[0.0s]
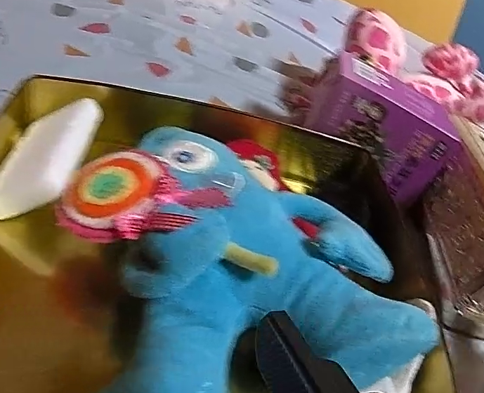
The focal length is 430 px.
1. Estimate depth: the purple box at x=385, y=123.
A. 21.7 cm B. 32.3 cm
B
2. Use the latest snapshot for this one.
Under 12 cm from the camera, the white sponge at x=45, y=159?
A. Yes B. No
B
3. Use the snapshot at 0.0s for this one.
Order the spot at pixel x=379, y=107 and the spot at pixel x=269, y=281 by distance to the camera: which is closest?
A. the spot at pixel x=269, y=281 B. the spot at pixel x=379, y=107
A
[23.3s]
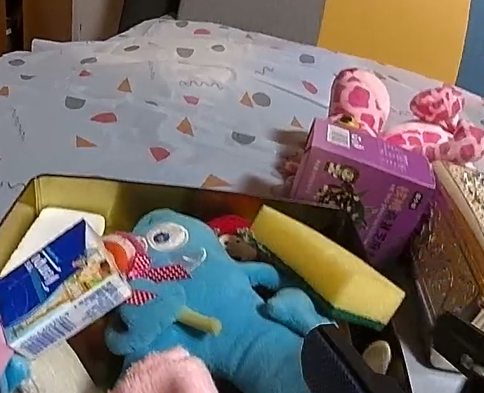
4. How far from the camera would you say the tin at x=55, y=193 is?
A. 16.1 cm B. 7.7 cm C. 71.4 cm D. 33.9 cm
D
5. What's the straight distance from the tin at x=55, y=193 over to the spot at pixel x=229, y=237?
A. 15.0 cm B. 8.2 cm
A
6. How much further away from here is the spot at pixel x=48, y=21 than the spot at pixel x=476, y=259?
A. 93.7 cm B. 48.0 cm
A
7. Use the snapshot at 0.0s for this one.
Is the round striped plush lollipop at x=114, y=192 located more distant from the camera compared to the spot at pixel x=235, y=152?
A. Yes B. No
B
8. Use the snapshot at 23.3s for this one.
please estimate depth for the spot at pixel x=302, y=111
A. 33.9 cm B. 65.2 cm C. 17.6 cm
B
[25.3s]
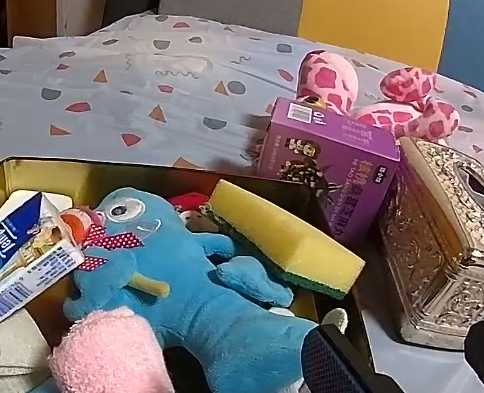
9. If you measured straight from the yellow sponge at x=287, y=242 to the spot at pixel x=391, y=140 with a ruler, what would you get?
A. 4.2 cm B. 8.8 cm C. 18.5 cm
C
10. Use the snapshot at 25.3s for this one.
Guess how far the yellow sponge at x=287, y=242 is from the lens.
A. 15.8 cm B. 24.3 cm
B
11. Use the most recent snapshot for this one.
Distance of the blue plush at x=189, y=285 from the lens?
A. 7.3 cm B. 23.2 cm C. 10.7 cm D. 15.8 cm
B
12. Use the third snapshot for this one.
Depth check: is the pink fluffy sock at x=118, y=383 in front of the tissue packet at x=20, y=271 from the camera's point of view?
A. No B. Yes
B
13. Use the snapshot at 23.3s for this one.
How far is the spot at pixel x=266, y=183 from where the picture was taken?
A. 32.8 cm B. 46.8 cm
B
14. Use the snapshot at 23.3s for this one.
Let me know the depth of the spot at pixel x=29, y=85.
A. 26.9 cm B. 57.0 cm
B
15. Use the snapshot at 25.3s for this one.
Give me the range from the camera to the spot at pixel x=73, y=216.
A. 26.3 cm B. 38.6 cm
A
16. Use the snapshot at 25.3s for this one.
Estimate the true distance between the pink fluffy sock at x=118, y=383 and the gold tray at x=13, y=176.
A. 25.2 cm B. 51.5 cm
A
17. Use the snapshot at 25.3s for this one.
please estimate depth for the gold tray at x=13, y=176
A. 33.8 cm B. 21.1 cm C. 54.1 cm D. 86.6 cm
A
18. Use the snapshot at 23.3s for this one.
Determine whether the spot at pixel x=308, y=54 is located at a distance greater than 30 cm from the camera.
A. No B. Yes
B
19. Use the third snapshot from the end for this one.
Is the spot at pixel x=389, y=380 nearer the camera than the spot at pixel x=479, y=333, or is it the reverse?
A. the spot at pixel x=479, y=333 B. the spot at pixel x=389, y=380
B
